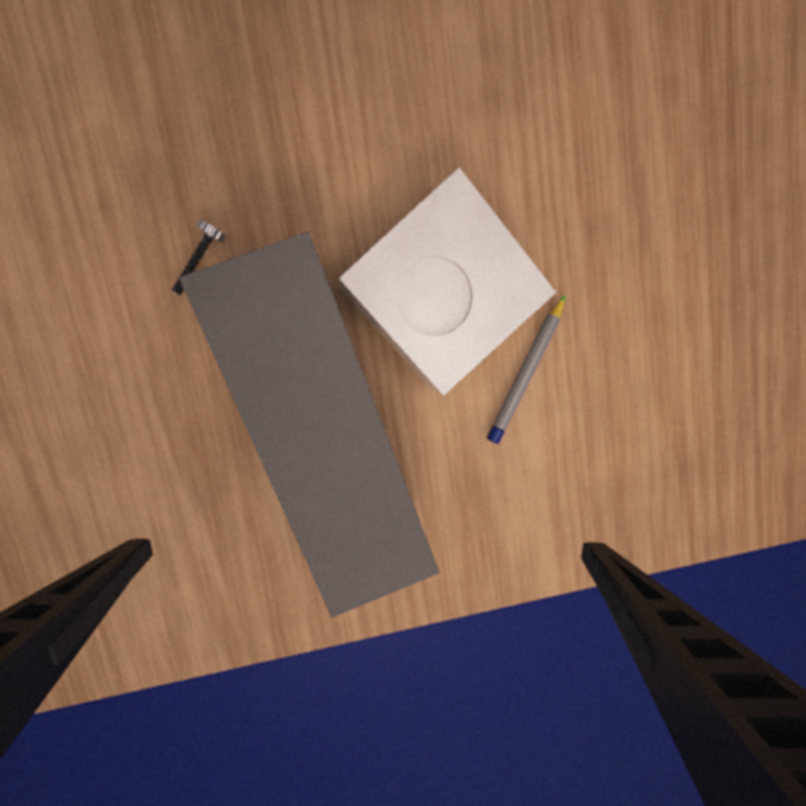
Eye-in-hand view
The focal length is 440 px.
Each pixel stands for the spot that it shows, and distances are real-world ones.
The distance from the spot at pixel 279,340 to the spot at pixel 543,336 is 0.156 meters.
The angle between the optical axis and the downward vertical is 11°.
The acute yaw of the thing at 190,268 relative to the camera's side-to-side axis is 57°.
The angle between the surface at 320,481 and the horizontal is 0°.
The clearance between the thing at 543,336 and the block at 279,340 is 0.057 meters.
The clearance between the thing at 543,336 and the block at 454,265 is 0.017 meters.
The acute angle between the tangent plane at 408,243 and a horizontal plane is 0°.
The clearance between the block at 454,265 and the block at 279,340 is 0.005 meters.
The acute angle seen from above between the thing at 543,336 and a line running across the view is 65°.
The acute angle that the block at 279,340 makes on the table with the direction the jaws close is 70°.
